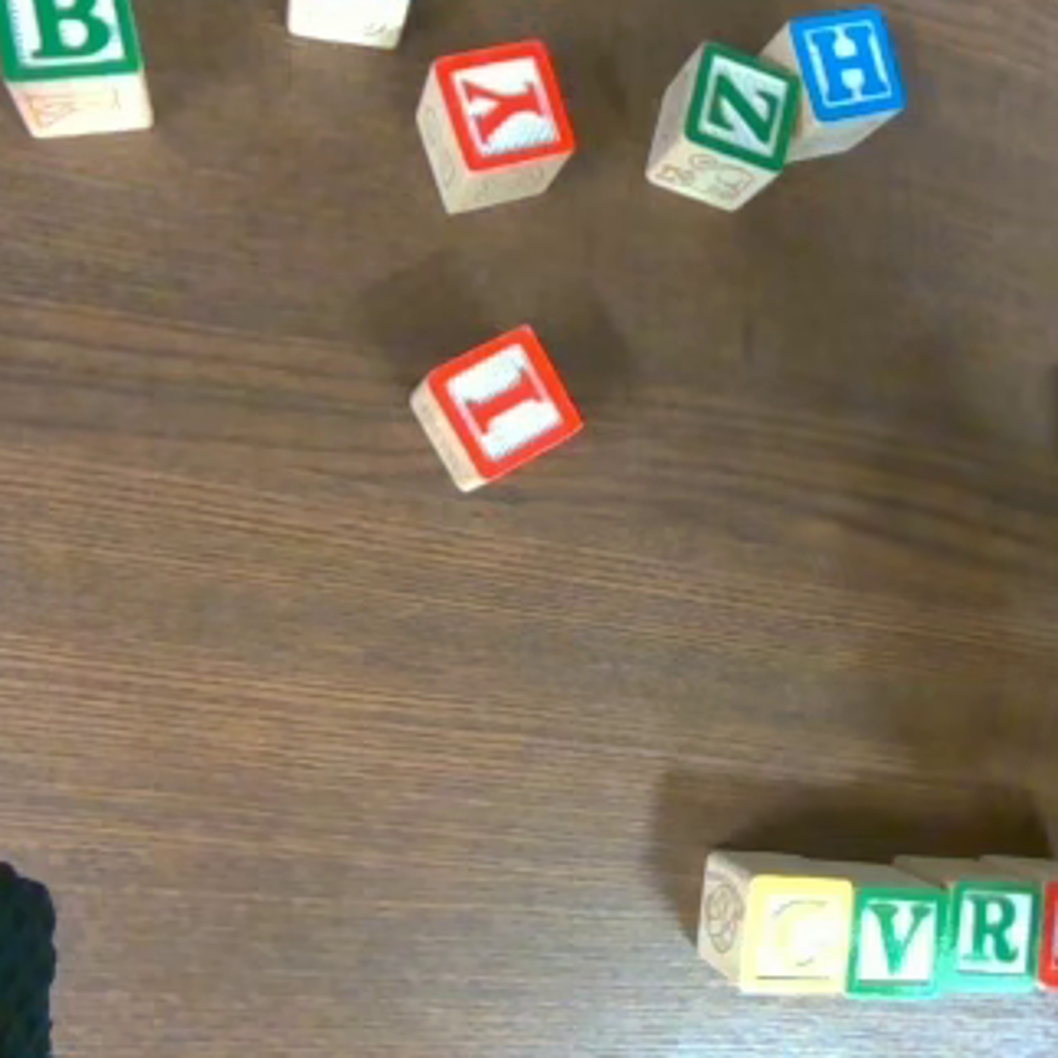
Input: How wide is the red-framed block located at (496, 411), for grasping purposes?
Output: ~3.5 centimeters
